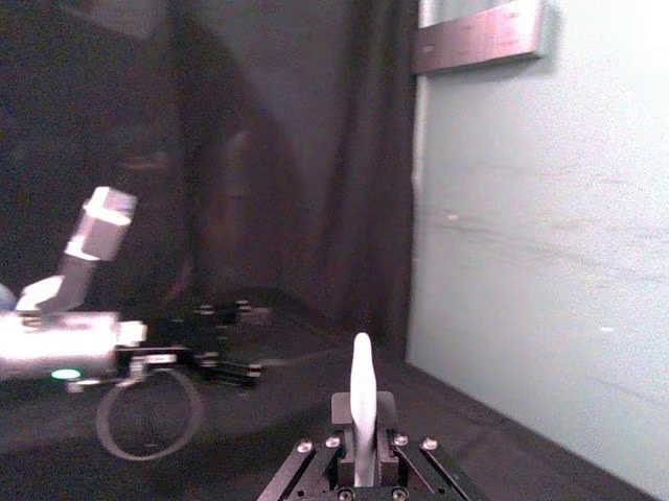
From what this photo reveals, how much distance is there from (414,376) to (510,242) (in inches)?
14.48

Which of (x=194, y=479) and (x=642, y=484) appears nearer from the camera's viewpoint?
(x=194, y=479)

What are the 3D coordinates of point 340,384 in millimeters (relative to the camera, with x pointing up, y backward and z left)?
(-176, -542, -8)

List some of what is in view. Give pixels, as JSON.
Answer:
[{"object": "spoon", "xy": [363, 389]}]

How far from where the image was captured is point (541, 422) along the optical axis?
2.550 feet

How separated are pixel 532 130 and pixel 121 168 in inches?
29.08

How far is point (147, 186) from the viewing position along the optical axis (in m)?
0.764

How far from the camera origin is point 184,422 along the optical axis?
46.2cm

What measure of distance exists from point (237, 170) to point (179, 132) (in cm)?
13.4

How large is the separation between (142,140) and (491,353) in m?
0.796

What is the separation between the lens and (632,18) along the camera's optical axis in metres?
0.599

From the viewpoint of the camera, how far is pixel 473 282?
0.866m

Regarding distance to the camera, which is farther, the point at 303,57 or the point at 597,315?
the point at 303,57

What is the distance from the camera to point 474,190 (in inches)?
33.09

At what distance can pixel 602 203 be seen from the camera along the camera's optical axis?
657mm

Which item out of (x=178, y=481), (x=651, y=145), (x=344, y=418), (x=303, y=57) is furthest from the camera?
(x=303, y=57)

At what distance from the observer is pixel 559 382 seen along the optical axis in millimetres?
743

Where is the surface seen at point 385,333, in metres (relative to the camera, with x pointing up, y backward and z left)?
(-0.197, -0.988, -0.123)
